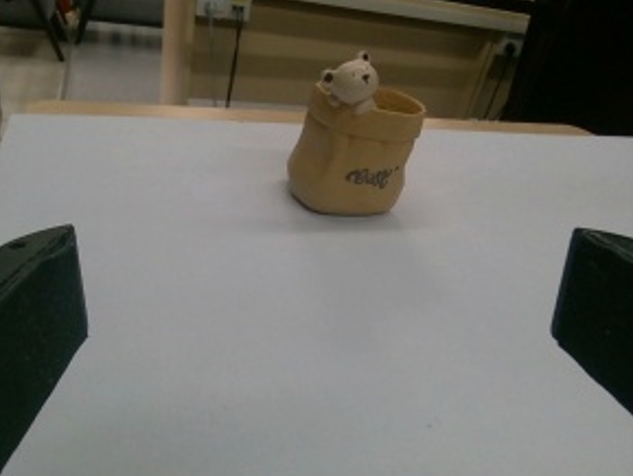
- From the camera, how far is the small tan cup seen at (353, 154)?
a. 6.7 inches b. 22.7 inches c. 12.3 inches d. 3.7 inches
- c.
- What's nearer the camera in this picture, pixel (7, 347) or pixel (143, 58)?
a. pixel (7, 347) b. pixel (143, 58)
- a.
- Guess how far pixel (612, 80) is from the lens.
a. 13.7 inches b. 7.0 inches c. 53.2 inches d. 27.0 inches
- c.
- Which is closer to where the photo was taken from, pixel (110, 472) or pixel (336, 25)?
a. pixel (110, 472) b. pixel (336, 25)
- a.
